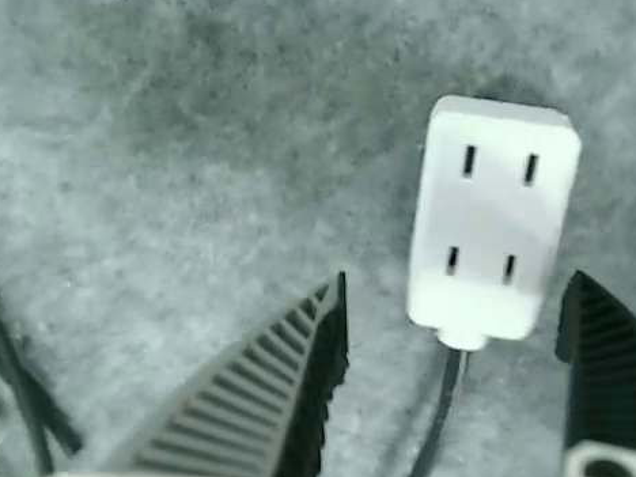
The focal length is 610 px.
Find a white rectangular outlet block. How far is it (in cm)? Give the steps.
Position in the image: (491, 222)
Opposite edges: (473, 351), (509, 103)
Size in the image = sqrt((509 - 473)**2 + (351 - 103)**2) = 251 px
Physical size ~ 5.4 cm
Distance from the camera = focal length * physical size / size in the image = 610 * 5.4 / 251 = 13.1 cm
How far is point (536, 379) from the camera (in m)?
0.148
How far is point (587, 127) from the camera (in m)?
0.128
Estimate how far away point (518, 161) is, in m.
0.116
